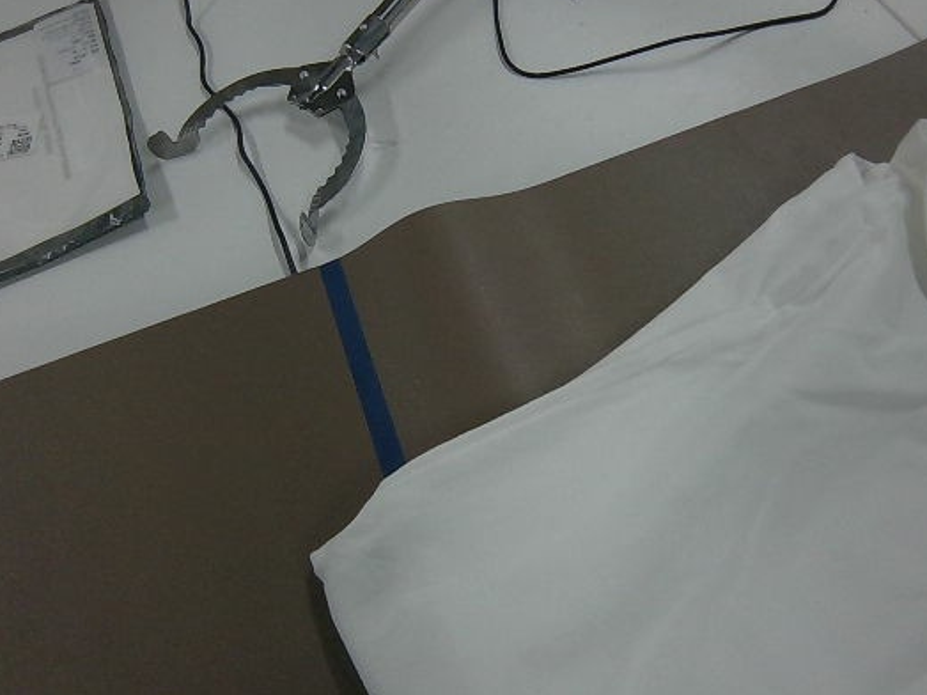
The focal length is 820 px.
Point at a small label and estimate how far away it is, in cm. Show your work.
Pixel: (70, 41)
Opposite edges: (41, 51), (100, 35)
Apparent span = √((100 − 41)² + (51 − 35)²) = 61 px
Real span ≈ 5.0 cm
Depth = focal length × real span / apparent span = 820 × 5.0 / 61 = 67.2 cm
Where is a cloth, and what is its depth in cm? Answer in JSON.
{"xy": [778, 525], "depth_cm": 28.9}
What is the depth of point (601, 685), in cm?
27.0
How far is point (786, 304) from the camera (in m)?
0.336
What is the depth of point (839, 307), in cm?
33.2
